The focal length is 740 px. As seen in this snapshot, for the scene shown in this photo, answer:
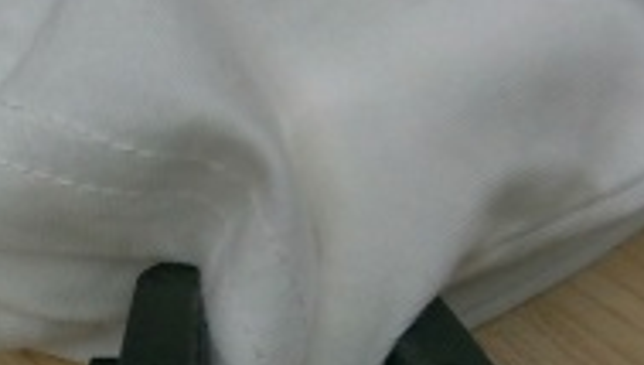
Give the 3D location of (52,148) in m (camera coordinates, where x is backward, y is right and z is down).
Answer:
(-0.082, -0.031, -0.004)

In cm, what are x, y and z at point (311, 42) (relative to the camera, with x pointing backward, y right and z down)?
(-9.9, -0.2, -1.8)

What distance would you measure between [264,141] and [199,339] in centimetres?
2.4

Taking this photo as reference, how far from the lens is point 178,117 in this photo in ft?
0.277

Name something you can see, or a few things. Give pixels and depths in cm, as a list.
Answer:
- cloth (308, 66): 9.7 cm

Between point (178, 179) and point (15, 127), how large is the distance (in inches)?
0.78

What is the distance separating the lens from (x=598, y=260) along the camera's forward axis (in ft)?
0.363

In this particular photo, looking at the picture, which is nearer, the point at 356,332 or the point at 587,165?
the point at 356,332

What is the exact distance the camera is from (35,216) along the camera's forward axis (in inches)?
3.28

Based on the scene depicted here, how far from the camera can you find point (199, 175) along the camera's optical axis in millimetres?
87

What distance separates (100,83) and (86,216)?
1.6 cm

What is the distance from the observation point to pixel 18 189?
8.2 cm

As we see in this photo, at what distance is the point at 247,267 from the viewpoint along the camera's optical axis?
0.278 ft

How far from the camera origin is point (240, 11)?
0.098m

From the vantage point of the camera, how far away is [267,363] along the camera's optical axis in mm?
80

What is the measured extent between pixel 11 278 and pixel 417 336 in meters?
0.049
